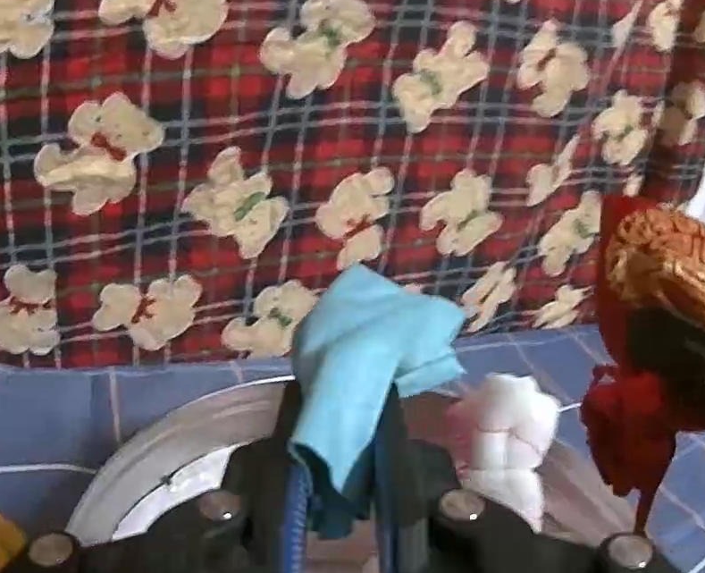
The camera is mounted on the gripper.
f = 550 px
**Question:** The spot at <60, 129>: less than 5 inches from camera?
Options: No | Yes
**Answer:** No

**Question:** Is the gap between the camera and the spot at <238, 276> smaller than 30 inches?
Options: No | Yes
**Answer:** Yes

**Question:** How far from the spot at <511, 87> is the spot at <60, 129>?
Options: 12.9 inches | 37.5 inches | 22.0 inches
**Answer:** 12.9 inches

